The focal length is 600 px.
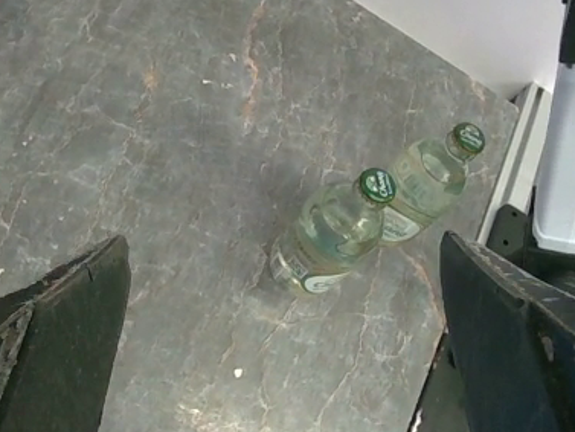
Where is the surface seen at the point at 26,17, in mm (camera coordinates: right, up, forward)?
(-254, 193, 567)

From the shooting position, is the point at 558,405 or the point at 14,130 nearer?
the point at 558,405

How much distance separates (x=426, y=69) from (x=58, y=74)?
0.42m

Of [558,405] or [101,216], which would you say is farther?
[101,216]

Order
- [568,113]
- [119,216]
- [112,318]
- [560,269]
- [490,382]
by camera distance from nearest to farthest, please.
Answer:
[490,382] → [112,318] → [568,113] → [560,269] → [119,216]

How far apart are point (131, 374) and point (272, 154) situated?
0.799 ft

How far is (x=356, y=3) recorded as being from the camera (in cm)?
72.3

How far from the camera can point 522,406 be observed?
0.319ft

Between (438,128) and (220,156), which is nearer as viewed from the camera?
(220,156)

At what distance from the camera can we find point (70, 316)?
4.33 inches

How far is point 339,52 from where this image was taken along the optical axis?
2.228 ft

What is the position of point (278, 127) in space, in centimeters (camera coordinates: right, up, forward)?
(-0.9, 9.1, 60.7)

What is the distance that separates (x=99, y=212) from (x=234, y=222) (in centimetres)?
11.7

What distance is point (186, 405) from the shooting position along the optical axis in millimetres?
470

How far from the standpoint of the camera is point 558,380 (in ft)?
0.27

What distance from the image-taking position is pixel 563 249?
1.514ft

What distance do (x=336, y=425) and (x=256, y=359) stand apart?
84mm

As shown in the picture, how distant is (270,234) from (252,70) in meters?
0.19

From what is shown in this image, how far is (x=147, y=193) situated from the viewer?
1.746 ft

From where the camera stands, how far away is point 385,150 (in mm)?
639

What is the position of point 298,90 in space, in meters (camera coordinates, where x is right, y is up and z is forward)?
(0.012, 0.135, 0.636)

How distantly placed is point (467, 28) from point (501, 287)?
2.301ft

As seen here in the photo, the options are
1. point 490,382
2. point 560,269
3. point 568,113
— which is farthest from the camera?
point 560,269
